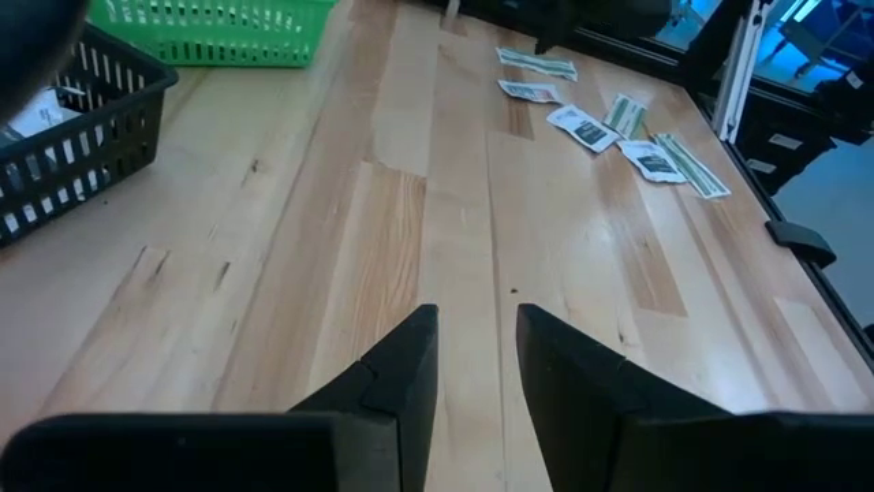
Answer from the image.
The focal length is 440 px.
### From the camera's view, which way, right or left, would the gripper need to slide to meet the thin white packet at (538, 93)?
right

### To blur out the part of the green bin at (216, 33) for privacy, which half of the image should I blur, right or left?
left

